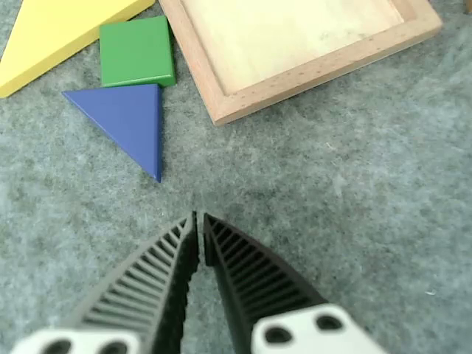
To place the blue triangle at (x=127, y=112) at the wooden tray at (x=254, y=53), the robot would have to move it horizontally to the right in the image.
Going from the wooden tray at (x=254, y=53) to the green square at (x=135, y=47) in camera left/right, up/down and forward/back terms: 5.5 cm left, 0.1 cm up and 0.3 cm back.
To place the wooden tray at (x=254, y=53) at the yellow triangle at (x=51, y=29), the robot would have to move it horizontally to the left in the image.
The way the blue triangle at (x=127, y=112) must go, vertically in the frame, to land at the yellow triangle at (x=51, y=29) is up.
